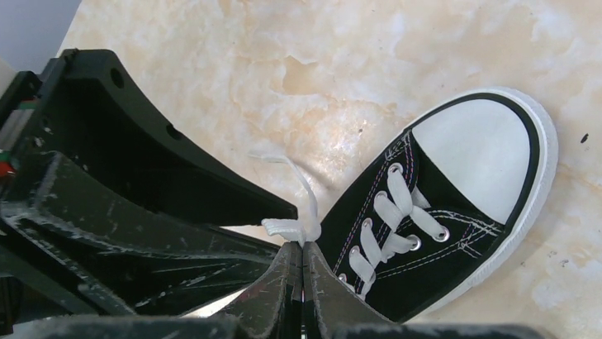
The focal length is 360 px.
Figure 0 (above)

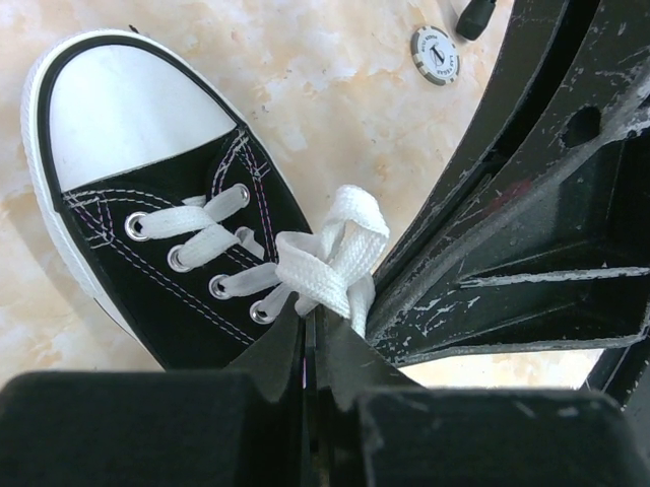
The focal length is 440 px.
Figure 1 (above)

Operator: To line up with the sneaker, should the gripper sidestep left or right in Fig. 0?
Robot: right
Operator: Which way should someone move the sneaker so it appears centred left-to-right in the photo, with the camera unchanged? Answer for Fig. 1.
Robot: right
